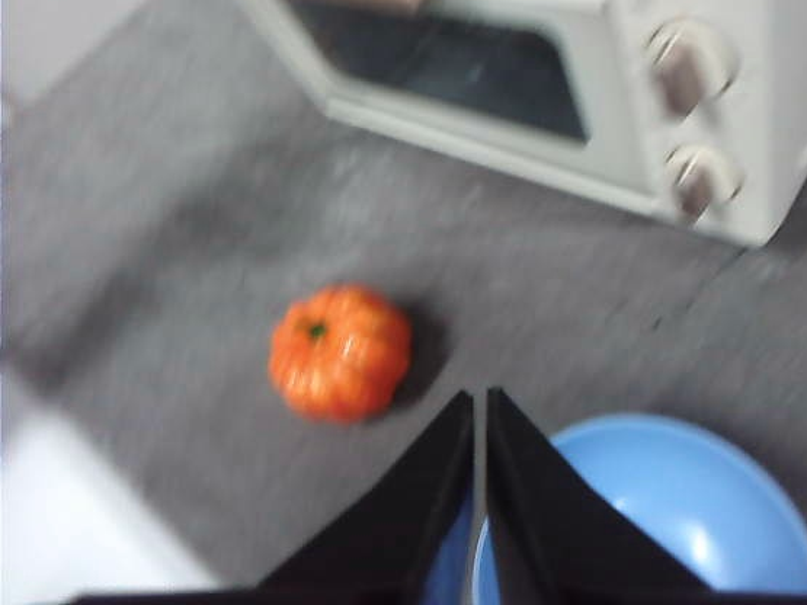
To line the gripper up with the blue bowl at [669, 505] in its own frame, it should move 0.089 metres right and 0.148 metres down.
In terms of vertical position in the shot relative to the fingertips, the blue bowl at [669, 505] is further down.
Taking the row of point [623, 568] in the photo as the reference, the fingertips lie above it.
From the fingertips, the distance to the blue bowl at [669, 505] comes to 0.221 metres.
